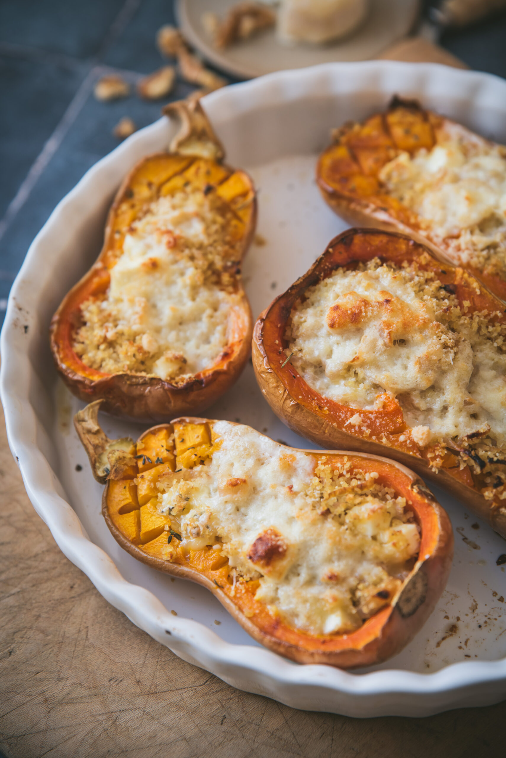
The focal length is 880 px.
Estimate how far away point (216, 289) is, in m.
0.50
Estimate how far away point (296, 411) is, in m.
0.44
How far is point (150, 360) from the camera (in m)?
0.47
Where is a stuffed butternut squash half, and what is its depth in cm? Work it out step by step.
Location: (281, 534)
Edges: (78, 431), (435, 598)
Span in pixels = sqrt((435 - 78)**2 + (598 - 431)**2) = 394 px
True span ~ 18.5 cm
Depth = focal length * true span / span in pixels = 880 * 18.5 / 394 = 41.3 cm
